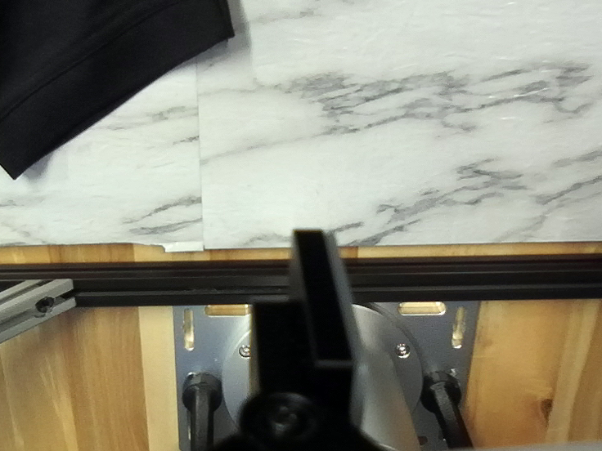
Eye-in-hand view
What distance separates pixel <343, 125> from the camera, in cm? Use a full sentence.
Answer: The z-distance from the camera to pixel <343, 125> is 47.3 cm.
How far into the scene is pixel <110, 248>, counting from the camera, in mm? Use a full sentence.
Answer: From where the picture was taken, pixel <110, 248> is about 502 mm away.
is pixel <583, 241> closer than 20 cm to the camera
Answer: No
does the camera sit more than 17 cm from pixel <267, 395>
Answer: No
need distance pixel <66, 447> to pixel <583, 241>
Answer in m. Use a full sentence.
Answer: Going straight from pixel <66, 447> to pixel <583, 241> covers 0.358 m.
